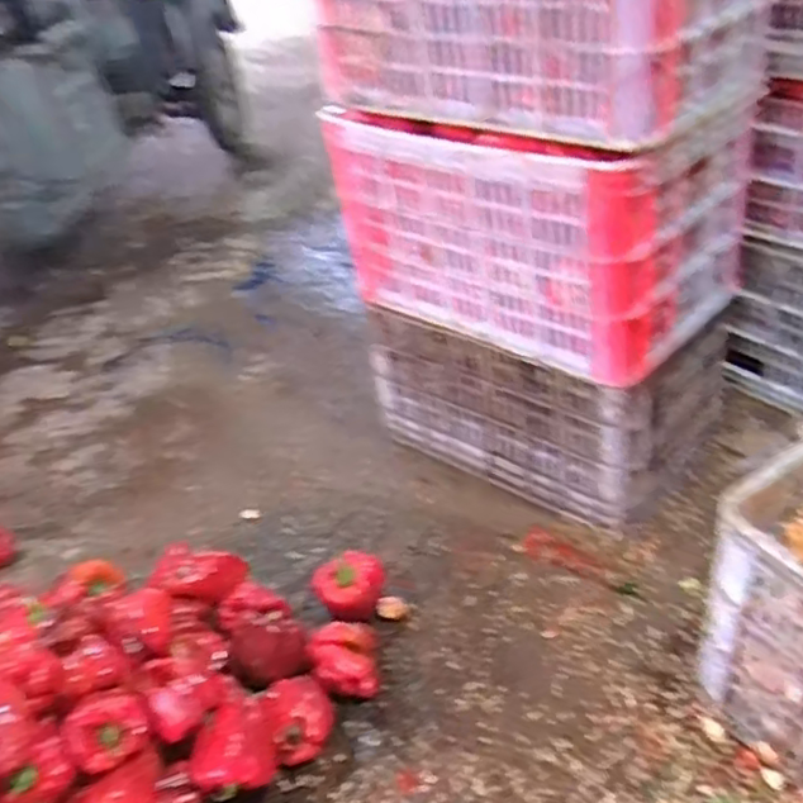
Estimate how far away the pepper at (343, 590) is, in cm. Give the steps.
Endpoints: (310, 585), (384, 585)
Physical size ≈ 10.0 cm
Size in the image = 384 − 310 = 74 px
Focal length ≈ 790 px
Distance from the camera = focal length × physical size / size in the image = 790 × 10.0 / 74 = 106.8 cm
